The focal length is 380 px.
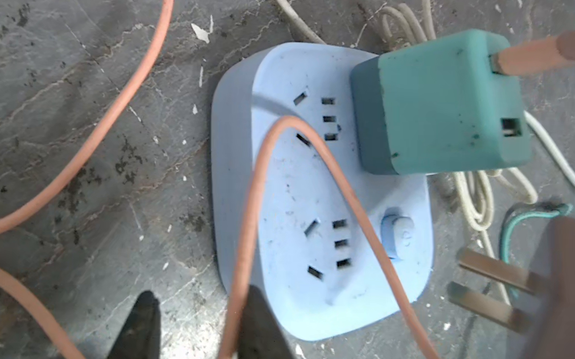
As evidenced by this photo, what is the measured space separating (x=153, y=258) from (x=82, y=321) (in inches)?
1.10

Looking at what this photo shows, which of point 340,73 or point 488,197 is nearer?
point 340,73

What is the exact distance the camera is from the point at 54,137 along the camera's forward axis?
0.351ft

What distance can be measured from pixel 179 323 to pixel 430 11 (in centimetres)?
21.3

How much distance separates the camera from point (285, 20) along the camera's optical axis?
0.579ft

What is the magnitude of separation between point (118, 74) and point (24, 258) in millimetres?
61

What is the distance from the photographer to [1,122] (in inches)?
3.79

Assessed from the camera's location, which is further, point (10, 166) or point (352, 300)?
point (352, 300)

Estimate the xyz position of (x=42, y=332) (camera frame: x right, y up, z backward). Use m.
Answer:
(-0.071, -0.042, -0.108)

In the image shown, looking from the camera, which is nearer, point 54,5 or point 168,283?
point 54,5

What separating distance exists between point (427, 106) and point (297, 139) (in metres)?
0.042

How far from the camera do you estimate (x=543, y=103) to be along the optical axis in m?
0.378

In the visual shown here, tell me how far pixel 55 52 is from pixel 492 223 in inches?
11.18

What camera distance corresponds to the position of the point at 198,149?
0.144 m

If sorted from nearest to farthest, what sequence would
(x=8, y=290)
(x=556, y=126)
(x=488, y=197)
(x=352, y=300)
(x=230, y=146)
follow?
(x=8, y=290) → (x=230, y=146) → (x=352, y=300) → (x=488, y=197) → (x=556, y=126)

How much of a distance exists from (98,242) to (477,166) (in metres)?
0.119

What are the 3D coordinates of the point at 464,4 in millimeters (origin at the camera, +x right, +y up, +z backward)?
(125, 121, -297)

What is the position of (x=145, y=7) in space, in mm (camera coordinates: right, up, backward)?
(-53, 60, -127)

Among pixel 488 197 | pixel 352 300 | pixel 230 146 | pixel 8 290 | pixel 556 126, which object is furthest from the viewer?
pixel 556 126

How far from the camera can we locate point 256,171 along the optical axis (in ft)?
0.379

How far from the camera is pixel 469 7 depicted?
0.302 metres

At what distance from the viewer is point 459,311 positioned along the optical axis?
0.263 m

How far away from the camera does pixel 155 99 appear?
0.131 metres
